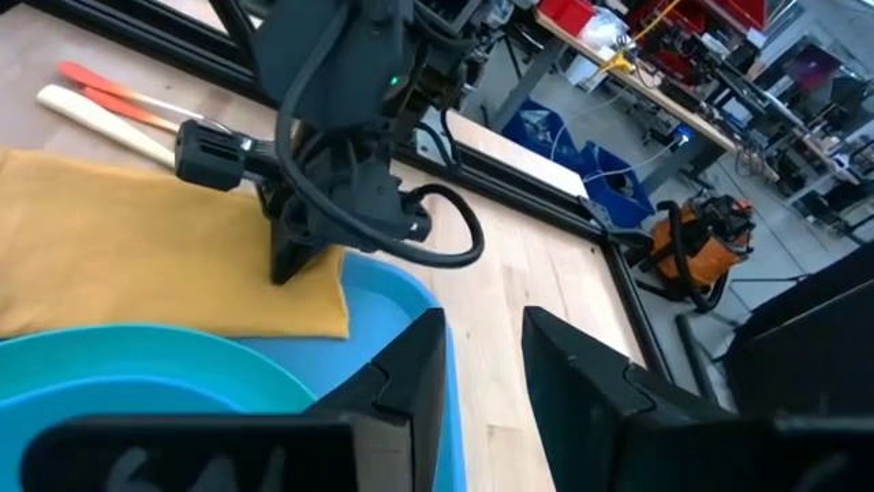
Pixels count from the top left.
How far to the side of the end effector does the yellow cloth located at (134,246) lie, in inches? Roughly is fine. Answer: left 9 inches
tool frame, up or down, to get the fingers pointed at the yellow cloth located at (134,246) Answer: down
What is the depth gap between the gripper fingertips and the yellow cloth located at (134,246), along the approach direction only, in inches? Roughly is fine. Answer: approximately 7 inches
